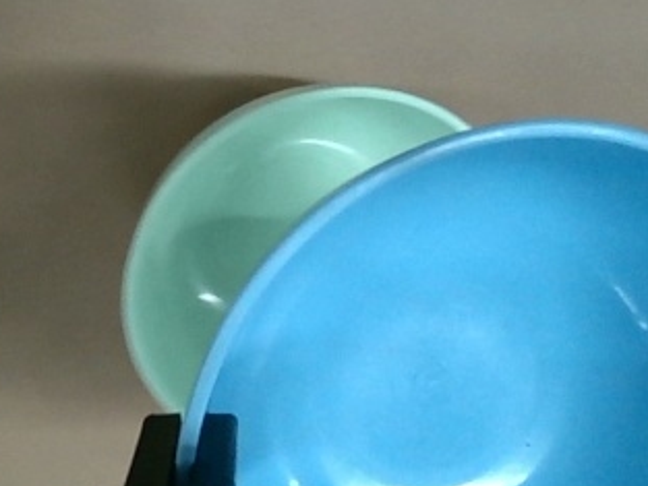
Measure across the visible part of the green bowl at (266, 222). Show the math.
Physical size ≈ 10.8 cm
Opposite edges: (126, 336), (375, 87)
Apparent size = √((375 − 126)² + (336 − 87)²) = 352 px
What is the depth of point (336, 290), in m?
0.174
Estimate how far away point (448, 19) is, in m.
0.295
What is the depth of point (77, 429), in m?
0.320
